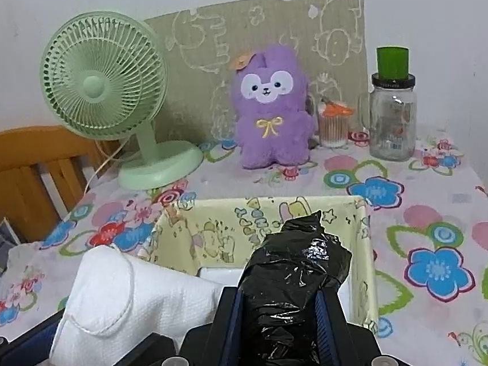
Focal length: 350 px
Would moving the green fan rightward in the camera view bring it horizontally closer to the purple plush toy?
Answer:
yes
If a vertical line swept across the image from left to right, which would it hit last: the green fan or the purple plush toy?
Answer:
the purple plush toy
